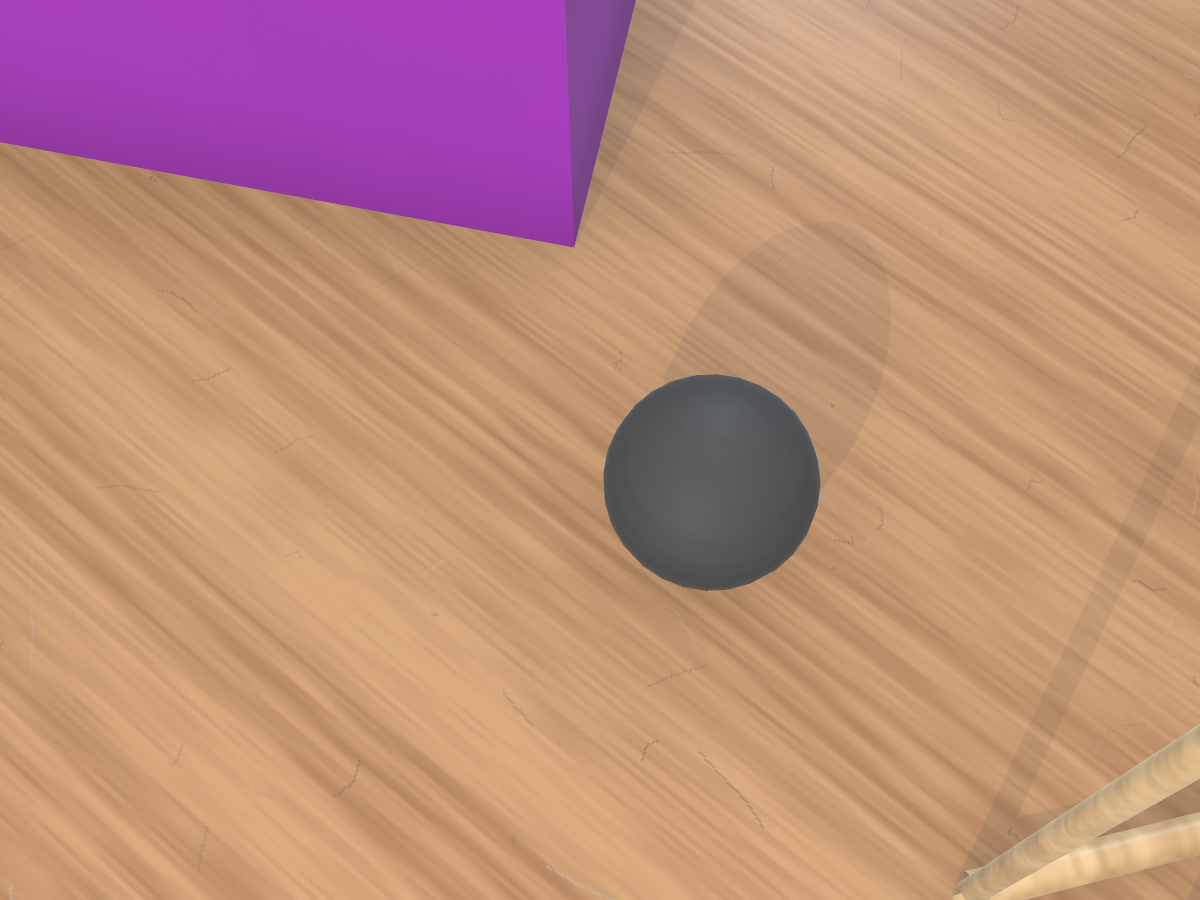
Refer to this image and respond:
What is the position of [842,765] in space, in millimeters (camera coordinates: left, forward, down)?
(-45, 292, 58)

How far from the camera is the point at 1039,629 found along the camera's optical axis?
11.88 inches

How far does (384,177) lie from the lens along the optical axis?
0.324 m

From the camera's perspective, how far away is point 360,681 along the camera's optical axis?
0.979 feet

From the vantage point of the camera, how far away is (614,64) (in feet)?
1.124

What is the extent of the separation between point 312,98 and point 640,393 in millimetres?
86

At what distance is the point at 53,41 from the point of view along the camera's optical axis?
0.997 ft

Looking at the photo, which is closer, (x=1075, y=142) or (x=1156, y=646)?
(x=1156, y=646)

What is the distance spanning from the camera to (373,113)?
0.995 ft

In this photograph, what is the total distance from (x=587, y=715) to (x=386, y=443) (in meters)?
0.068

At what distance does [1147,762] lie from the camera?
0.596ft

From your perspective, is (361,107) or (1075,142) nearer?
(361,107)

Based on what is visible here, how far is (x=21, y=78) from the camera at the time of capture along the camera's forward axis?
1.046ft

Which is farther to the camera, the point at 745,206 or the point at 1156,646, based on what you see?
the point at 745,206

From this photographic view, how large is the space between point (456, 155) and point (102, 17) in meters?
0.070

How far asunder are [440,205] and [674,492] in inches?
3.67

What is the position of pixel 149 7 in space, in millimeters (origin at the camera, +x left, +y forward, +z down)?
(82, 287, -80)
